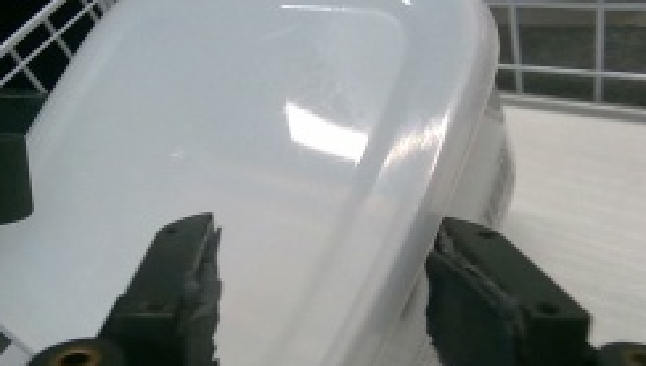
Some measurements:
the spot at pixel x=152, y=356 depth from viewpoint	6.6 cm
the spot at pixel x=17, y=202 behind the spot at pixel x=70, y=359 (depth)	6.8 cm
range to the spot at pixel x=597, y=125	19.9 cm
